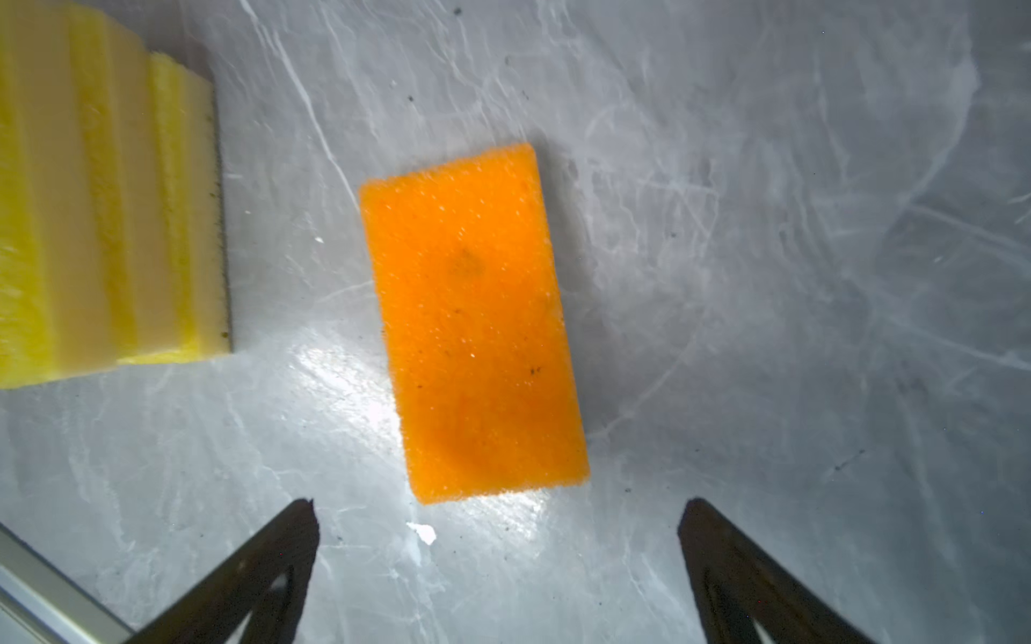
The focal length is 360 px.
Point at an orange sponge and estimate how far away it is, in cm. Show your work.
Position in the image: (456, 224)
Opposite edges: (385, 343), (561, 311)
Size in the image = √((561 − 385)² + (343 − 311)²) = 179 px
Actual size ≈ 6.6 cm
Distance from the camera = focal length × actual size / size in the image = 360 × 6.6 / 179 = 13.3 cm
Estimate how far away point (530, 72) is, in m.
0.15
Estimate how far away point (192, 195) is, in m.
0.15
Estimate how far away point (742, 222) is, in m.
0.14
